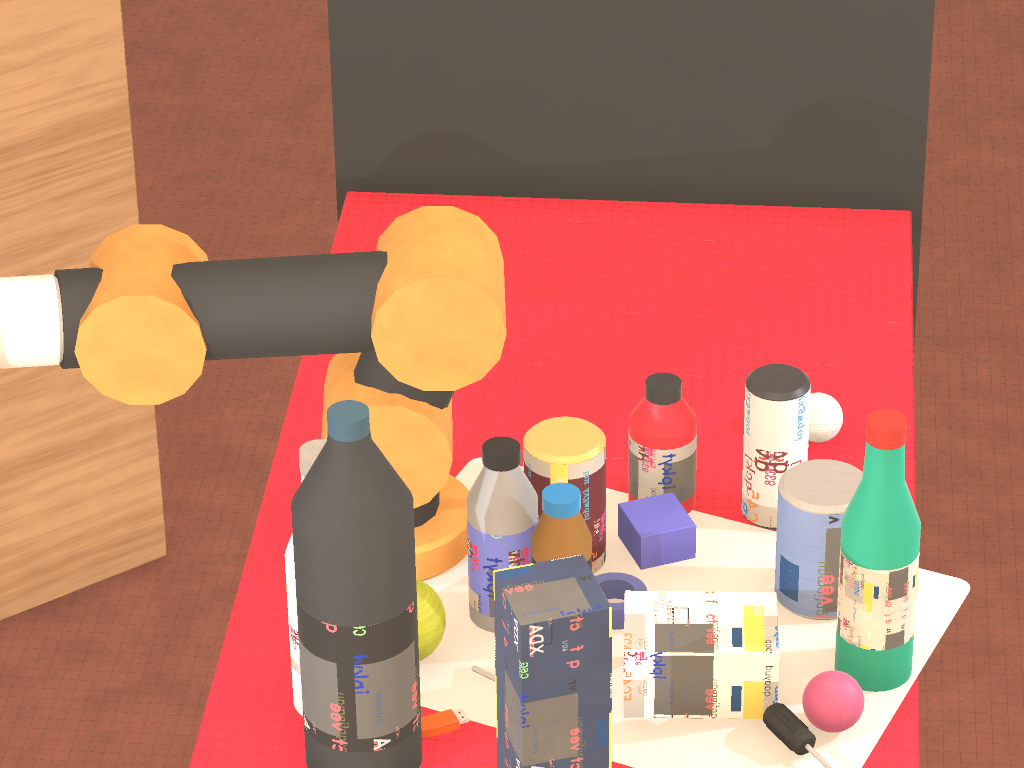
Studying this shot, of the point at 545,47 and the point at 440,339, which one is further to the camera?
the point at 545,47

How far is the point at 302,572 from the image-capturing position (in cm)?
241.2

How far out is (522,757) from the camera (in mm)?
2381

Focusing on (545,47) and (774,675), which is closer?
(774,675)

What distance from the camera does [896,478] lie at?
2.51 metres

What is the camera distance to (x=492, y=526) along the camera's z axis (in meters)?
2.61

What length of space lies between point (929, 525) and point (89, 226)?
1176 millimetres

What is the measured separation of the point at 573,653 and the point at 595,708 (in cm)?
5.5

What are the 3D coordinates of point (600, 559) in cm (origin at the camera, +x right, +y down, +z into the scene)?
(7.2, 14.2, 272.3)

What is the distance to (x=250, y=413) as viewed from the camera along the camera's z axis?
4.66 m

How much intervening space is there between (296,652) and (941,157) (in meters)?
2.88

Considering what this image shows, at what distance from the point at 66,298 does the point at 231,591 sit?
1.67 m

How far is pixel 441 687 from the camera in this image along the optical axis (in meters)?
2.60

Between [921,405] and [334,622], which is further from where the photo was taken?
[921,405]

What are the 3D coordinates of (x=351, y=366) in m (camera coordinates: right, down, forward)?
(-0.129, -0.014, 2.701)

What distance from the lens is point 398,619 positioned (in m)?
2.43

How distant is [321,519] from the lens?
7.796 ft
